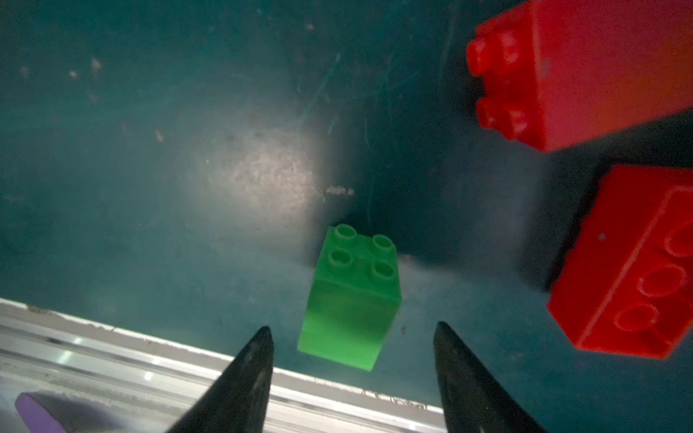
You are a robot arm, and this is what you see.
To push the red lego located at (x=622, y=296) off the farther of the photo's left and right edges, which side of it do I poke, left or right? -> Right.
If a line-scan sensor read this frame column by column starting from the right edge, which would it capture first, the small square green studded brick located at (x=354, y=300) or the red lego located at (x=622, y=296)? -> The red lego.
